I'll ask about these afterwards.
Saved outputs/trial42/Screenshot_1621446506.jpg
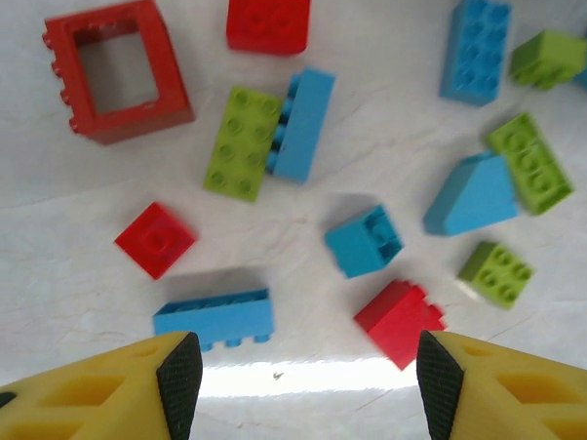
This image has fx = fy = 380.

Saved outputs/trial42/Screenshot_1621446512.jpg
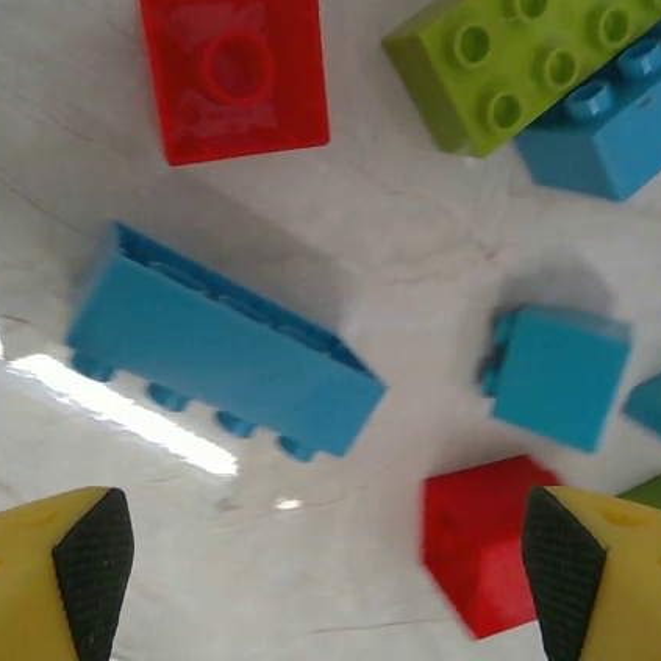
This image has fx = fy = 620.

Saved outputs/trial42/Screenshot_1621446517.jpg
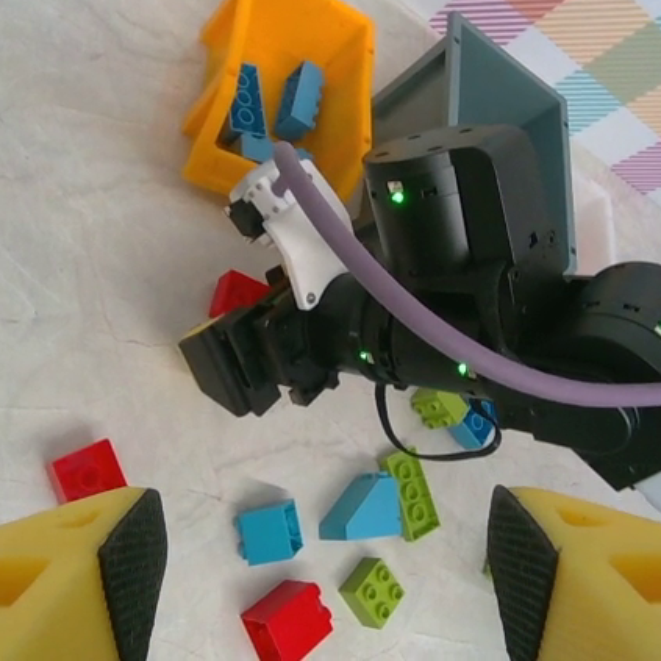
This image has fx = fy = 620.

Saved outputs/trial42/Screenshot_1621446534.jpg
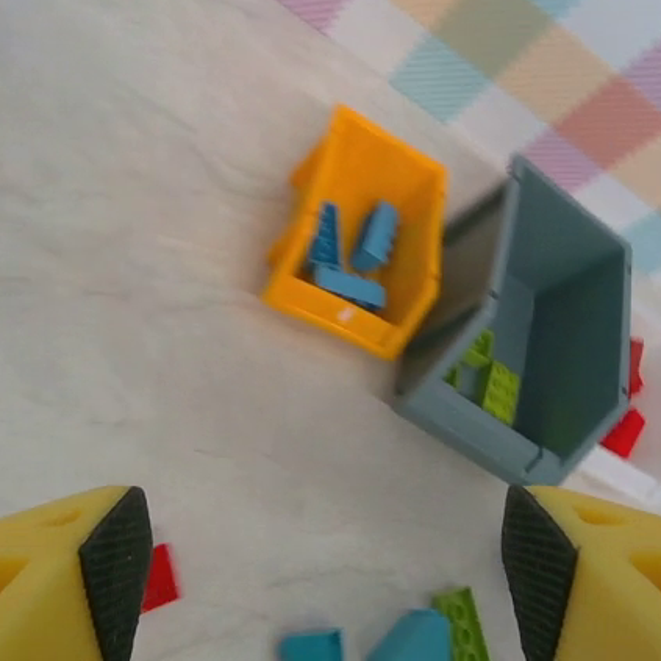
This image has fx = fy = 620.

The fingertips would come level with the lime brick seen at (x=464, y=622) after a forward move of 22.8 centimetres.
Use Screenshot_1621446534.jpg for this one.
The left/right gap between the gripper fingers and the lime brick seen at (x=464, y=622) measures 10.5 centimetres right.
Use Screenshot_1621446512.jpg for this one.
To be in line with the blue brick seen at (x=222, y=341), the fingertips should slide 2.0 centimetres left.
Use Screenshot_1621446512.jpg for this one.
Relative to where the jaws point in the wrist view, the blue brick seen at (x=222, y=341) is 1.2 centimetres up.
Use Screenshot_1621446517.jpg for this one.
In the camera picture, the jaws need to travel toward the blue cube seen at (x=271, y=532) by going down.
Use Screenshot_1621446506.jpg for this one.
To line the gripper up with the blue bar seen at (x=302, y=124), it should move 0.2 centimetres left and 2.0 centimetres up.
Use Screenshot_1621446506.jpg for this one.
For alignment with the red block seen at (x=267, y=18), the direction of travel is left.
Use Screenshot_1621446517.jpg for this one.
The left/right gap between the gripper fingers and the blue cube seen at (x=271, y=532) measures 3.2 centimetres left.
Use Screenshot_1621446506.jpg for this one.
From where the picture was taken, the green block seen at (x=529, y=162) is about 25.6 centimetres away.
